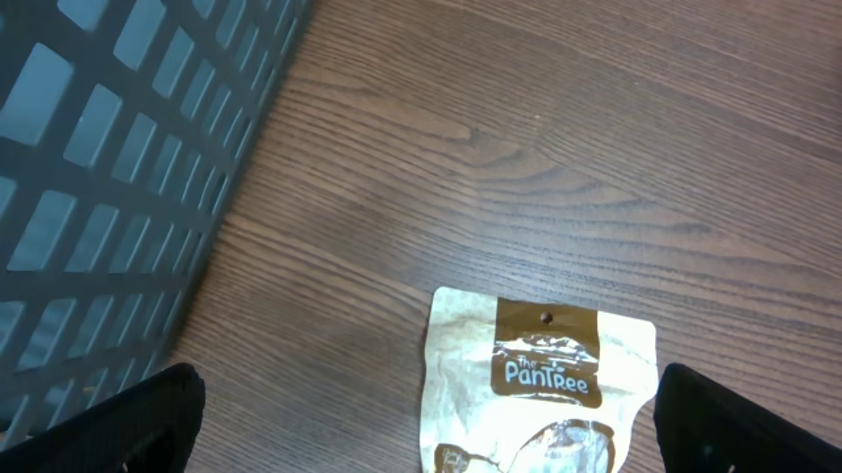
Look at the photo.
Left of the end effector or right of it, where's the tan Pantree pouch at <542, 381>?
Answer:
right
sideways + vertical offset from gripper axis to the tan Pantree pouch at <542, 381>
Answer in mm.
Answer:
78 right, 131 down
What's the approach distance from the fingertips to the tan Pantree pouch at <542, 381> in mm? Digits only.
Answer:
135
